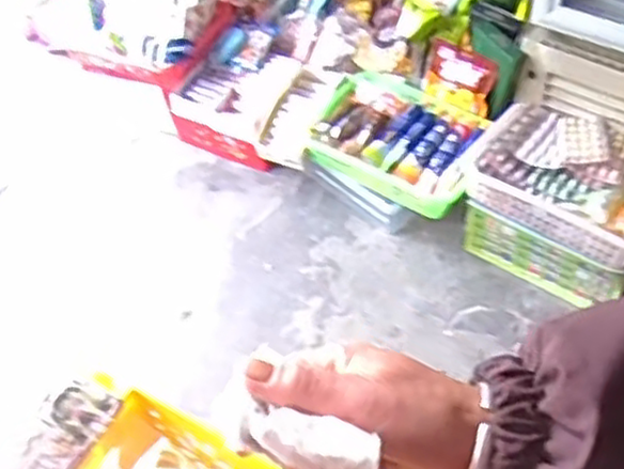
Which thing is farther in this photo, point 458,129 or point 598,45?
point 458,129

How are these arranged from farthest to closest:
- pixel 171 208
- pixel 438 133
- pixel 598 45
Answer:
pixel 171 208, pixel 438 133, pixel 598 45

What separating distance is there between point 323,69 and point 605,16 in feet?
1.483

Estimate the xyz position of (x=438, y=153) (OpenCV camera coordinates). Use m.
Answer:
(0.186, -0.119, 1.146)

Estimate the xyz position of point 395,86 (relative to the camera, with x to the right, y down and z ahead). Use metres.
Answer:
(0.132, -0.234, 1.228)

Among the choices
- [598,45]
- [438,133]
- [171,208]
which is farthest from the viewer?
[171,208]

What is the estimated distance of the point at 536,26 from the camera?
3.547 ft

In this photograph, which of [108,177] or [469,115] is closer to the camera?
[469,115]

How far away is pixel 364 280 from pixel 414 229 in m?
0.116

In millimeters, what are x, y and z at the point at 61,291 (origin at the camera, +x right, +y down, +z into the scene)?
(-383, 87, 1203)

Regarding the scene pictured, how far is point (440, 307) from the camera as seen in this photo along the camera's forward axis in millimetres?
1120

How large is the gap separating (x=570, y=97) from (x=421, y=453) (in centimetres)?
85.5

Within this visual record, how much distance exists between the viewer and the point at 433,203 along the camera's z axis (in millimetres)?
1118

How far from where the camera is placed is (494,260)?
1161 mm

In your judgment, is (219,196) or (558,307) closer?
(558,307)

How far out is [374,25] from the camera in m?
1.318

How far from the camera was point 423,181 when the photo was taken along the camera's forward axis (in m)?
1.116

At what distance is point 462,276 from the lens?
3.776ft

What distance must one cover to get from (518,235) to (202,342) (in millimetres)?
477

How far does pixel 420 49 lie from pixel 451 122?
0.123 m

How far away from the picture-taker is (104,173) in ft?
4.379

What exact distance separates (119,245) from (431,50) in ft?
1.877

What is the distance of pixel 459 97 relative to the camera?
117.9cm
